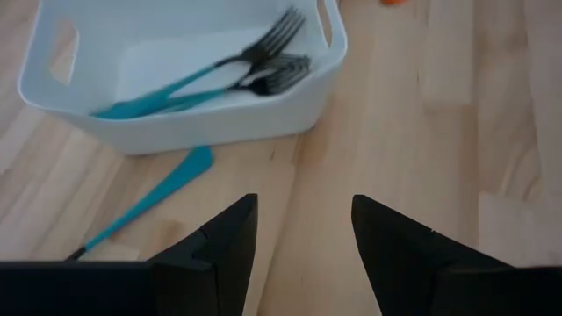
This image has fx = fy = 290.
Q1. To bring the handle at <196, 163> to the middle of the view, should the image content be dragged left or right?
A1. Right

Q2. With col = 1 - int(2 * x / width), which index would the handle at <196, 163> get, column 0 or column 1?
A2. Column 1

Q3. If a loop walks image rows from top to bottom, which of the fork at <270, 45> or the handle at <196, 163> does it hit last?
A3. The handle

